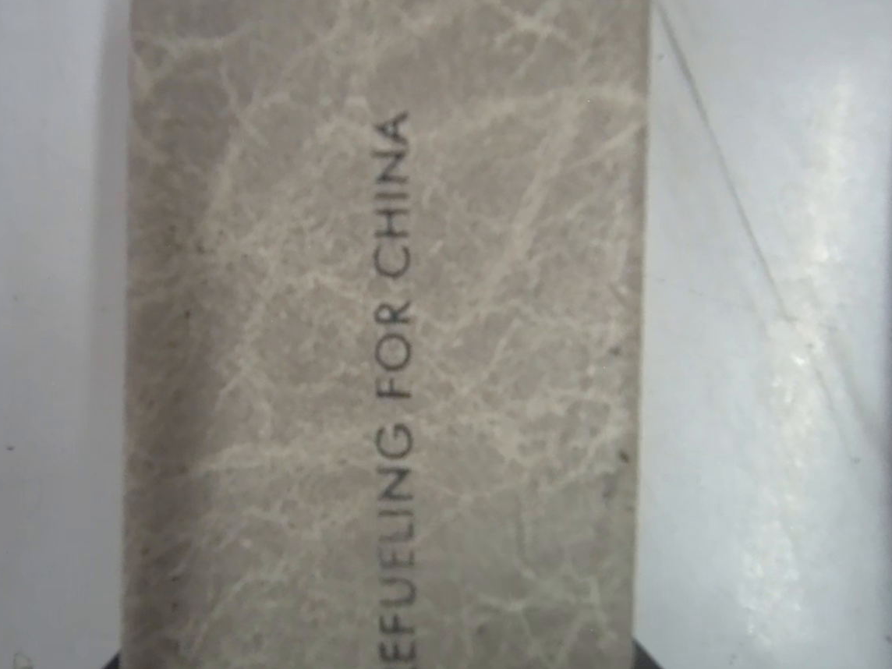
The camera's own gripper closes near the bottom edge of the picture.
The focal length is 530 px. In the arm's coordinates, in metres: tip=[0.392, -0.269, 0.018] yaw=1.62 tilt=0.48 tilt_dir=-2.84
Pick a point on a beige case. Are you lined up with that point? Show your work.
Beige case: at (392, 40)
Going straight down, the gripper lands at: (387, 616)
Gap right in the image: about 0.006 m
Gap up in the image: about 0.083 m
Image right, in the arm's axes = (cos(yaw), sin(yaw)) = (cos(1.62), sin(1.62)) = (-0.049, 0.999)
Image up, in the arm's axes = (-sin(yaw), cos(yaw)) = (-0.999, -0.049)
Move = gap right * image right + gap up * image up = 0.006 * (-0.049, 0.999) + 0.083 * (-0.999, -0.049) = (-0.083, 0.002) m
Goal = tip + move = (0.392, -0.269) + (-0.083, 0.002) = (0.309, -0.267) m
Distance to move = sqrt((-0.083)^2 + 0.002^2) = 0.083 m
Lined up (within 0.02 m)? 0.083 >= 0.02, so no
